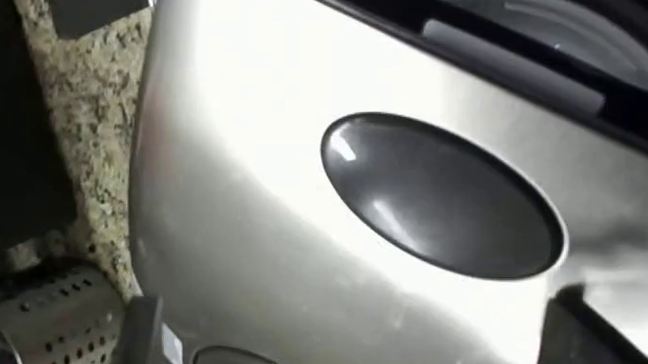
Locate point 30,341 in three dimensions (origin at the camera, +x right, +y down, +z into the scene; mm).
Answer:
(-202, 110, 452)

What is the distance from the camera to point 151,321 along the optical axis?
13.6 centimetres

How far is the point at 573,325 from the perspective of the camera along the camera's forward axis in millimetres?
153

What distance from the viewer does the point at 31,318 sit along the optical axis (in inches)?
18.37

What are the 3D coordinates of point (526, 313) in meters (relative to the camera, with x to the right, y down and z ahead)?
(0.049, 0.033, 0.179)

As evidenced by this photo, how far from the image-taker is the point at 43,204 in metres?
0.520

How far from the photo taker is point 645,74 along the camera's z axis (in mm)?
294

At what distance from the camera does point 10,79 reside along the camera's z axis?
0.526 meters

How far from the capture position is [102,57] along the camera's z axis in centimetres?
54.2

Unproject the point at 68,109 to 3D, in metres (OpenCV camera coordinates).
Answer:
(-0.209, -0.061, 0.556)

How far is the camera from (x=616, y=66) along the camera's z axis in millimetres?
300

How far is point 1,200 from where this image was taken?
18.63 inches
